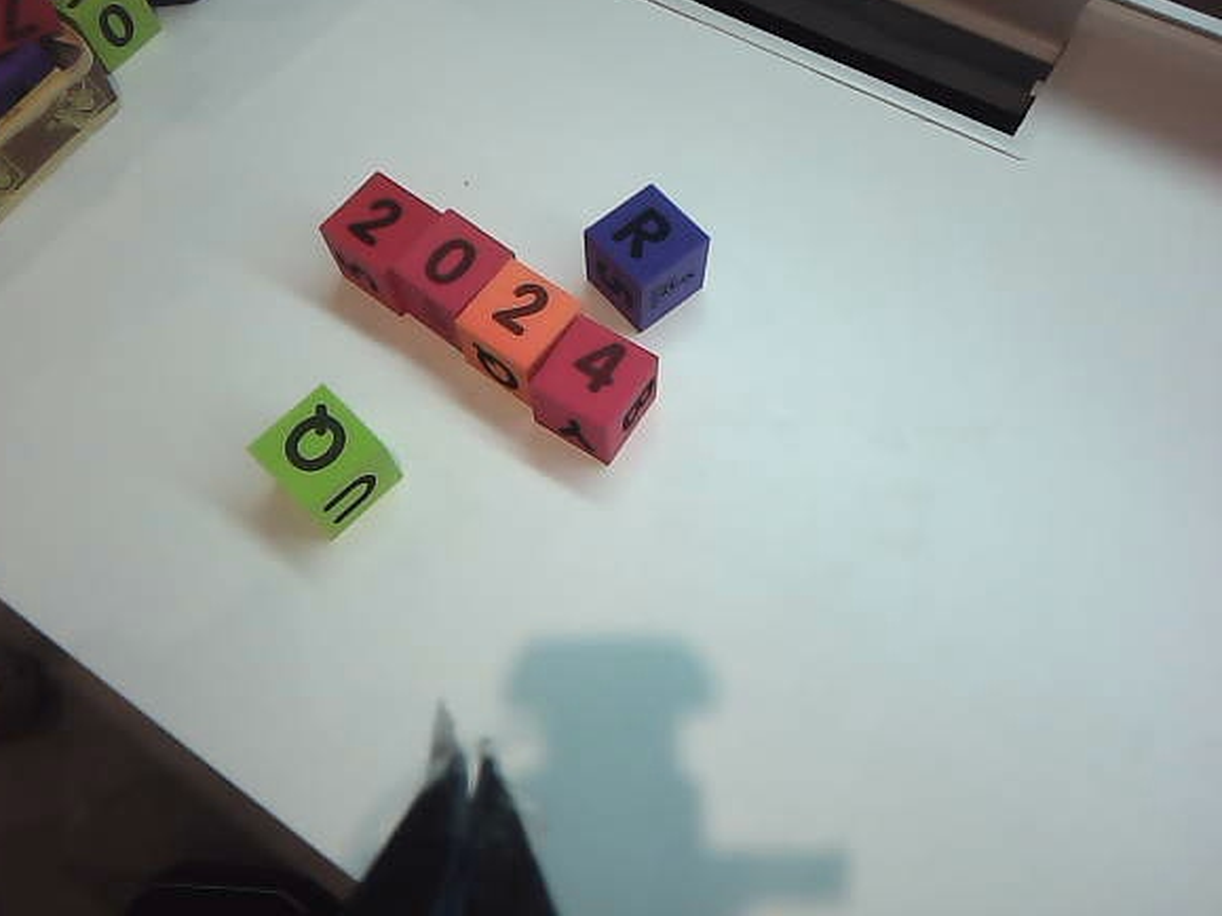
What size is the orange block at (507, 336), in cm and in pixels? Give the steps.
True size: about 6.3 cm
Opposite edges: (484, 373), (544, 279)
Size in pixels = sqrt((544 - 484)^2 + (373 - 279)^2) = 112 px
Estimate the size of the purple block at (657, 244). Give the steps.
True size: about 6.3 cm
Opposite edges: (606, 294), (687, 217)
Size in pixels = sqrt((687 - 606)^2 + (294 - 217)^2) = 112 px
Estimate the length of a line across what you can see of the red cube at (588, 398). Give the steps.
True size: about 6.2 cm
Opposite edges: (565, 436), (624, 339)
Size in pixels = sqrt((624 - 565)^2 + (436 - 339)^2) = 114 px
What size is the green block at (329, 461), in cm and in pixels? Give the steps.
True size: about 6.5 cm
Opposite edges: (284, 415), (370, 503)
Size in pixels = sqrt((370 - 284)^2 + (503 - 415)^2) = 123 px
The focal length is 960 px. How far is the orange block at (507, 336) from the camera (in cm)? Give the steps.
Distance from the camera = focal length * true size / size in pixels = 960 * 6.3 / 112 = 54.0 cm
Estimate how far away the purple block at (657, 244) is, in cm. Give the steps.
Distance from the camera = focal length * true size / size in pixels = 960 * 6.3 / 112 = 54.0 cm
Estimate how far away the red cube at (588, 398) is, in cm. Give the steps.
Distance from the camera = focal length * true size / size in pixels = 960 * 6.2 / 114 = 52.2 cm
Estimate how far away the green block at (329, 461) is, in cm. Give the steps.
Distance from the camera = focal length * true size / size in pixels = 960 * 6.5 / 123 = 50.7 cm
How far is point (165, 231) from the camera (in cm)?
61.5
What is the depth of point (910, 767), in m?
0.461
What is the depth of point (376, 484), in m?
0.518
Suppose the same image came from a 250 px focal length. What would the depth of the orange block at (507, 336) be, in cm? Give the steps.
Distance from the camera = focal length * true size / size in pixels = 250 * 6.3 / 112 = 14.1 cm
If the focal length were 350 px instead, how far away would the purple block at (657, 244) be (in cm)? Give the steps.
Distance from the camera = focal length * true size / size in pixels = 350 * 6.3 / 112 = 19.7 cm
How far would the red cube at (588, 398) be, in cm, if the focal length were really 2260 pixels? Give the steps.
Distance from the camera = focal length * true size / size in pixels = 2260 * 6.2 / 114 = 122.9 cm
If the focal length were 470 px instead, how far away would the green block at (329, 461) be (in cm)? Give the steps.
Distance from the camera = focal length * true size / size in pixels = 470 * 6.5 / 123 = 24.8 cm
